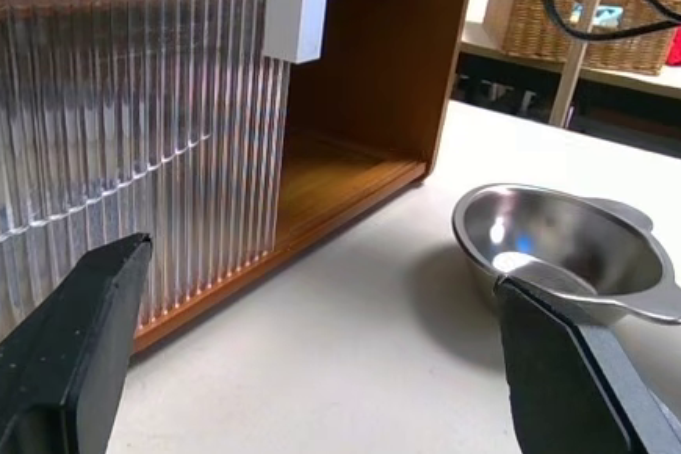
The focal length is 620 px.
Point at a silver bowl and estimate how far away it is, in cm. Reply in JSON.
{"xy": [590, 252], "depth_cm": 38.8}
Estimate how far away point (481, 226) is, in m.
0.394
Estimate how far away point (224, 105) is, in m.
0.277
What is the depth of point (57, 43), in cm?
20.1
